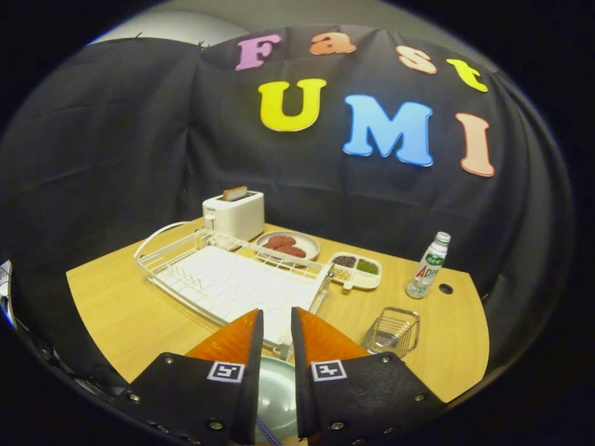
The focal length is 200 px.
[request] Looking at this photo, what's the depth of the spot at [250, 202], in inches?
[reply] 24.9 in
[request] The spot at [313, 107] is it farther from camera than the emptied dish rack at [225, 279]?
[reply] yes
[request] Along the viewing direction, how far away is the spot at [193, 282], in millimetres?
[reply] 422 mm
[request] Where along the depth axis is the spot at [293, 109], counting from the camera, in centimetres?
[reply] 72.3 cm
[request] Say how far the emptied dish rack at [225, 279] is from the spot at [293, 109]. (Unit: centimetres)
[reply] 76.5 cm
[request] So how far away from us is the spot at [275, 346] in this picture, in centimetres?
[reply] 25.4 cm
